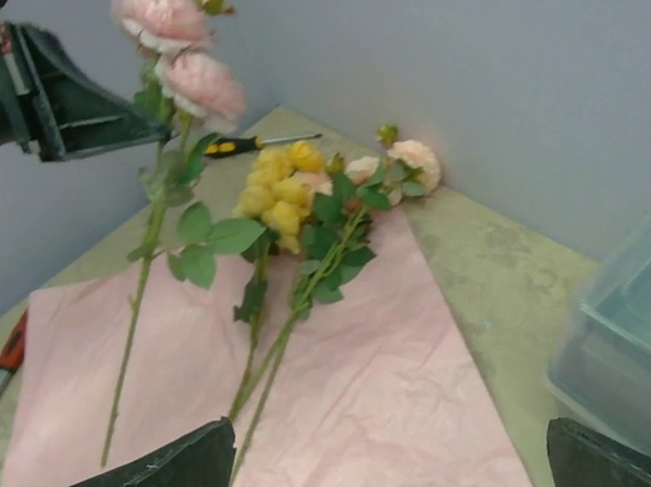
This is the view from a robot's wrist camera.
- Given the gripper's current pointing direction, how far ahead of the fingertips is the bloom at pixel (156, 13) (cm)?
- 36.7 cm.
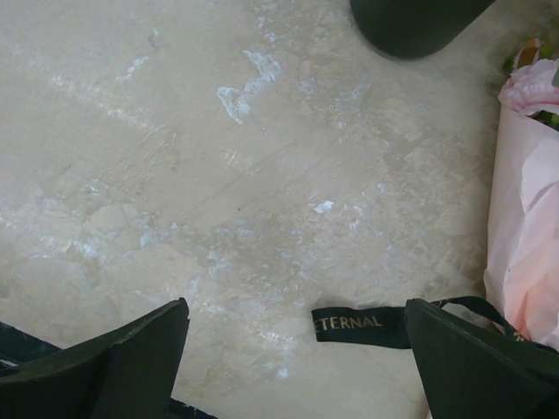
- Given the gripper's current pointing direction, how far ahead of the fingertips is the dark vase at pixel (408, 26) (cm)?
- 19.7 cm.
